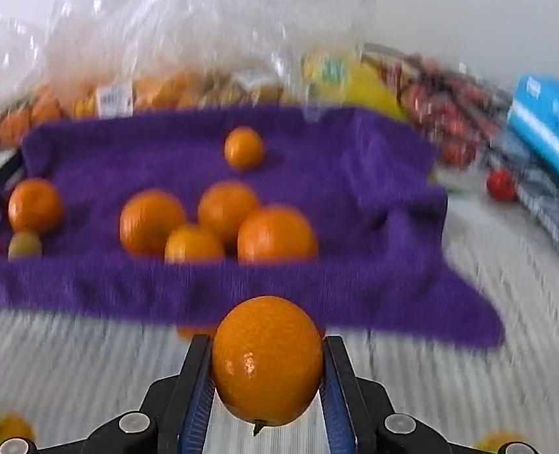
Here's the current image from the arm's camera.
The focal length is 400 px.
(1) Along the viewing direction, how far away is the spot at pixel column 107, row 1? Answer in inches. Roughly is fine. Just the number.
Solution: 9
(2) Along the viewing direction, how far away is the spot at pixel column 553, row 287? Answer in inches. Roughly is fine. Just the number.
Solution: 9
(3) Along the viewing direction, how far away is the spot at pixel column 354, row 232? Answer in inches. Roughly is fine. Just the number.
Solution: 10
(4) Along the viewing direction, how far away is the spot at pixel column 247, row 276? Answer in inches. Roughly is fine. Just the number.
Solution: 8
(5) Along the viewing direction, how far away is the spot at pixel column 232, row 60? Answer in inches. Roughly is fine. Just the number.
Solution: 16
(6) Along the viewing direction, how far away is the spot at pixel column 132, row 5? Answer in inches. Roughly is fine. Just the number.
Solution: 13
